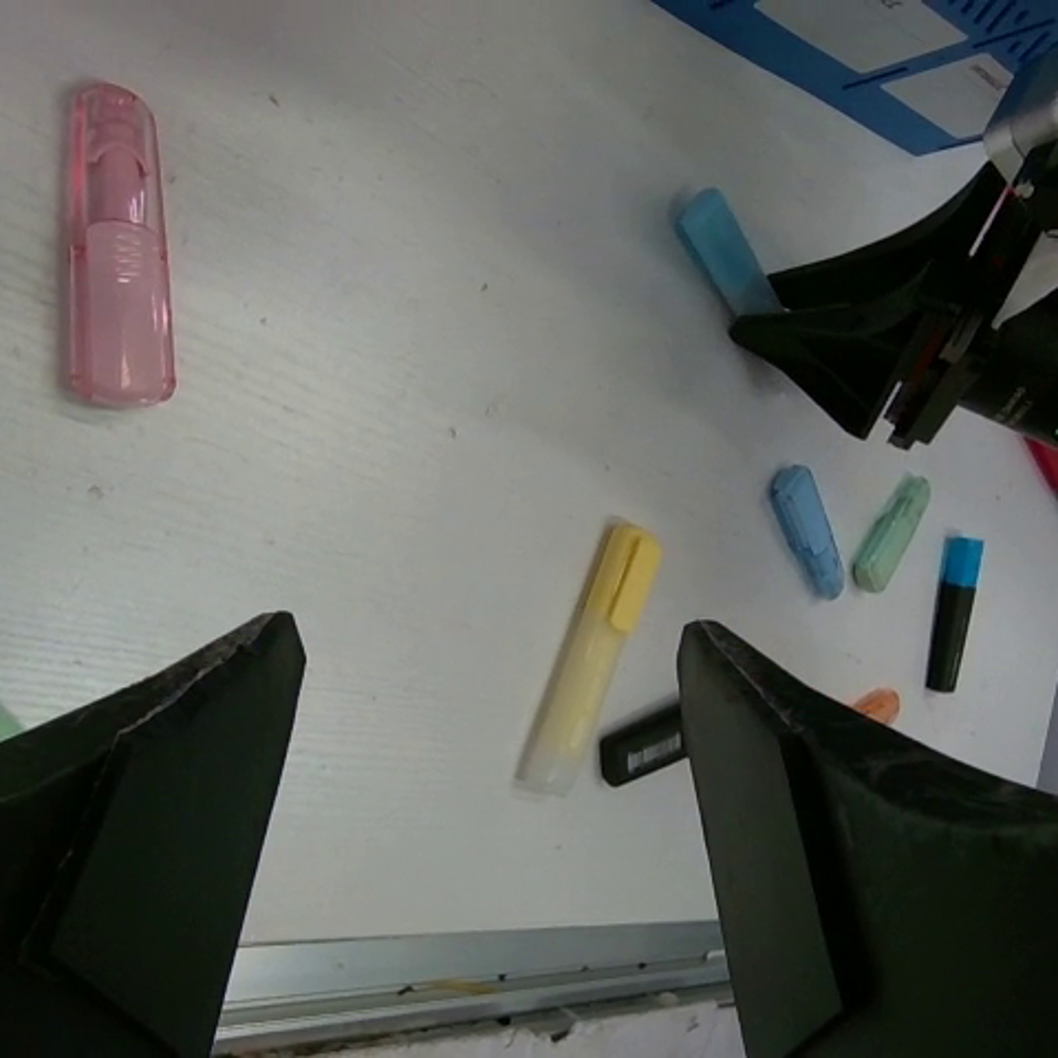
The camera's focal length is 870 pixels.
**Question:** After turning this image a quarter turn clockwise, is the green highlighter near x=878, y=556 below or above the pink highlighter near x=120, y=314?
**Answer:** below

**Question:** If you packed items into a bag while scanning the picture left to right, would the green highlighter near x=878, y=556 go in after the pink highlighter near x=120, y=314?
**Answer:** yes

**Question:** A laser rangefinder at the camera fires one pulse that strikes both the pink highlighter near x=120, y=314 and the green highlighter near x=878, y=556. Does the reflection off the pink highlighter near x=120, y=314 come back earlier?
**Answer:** yes

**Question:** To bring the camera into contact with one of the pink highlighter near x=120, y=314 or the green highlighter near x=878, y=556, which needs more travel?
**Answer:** the green highlighter

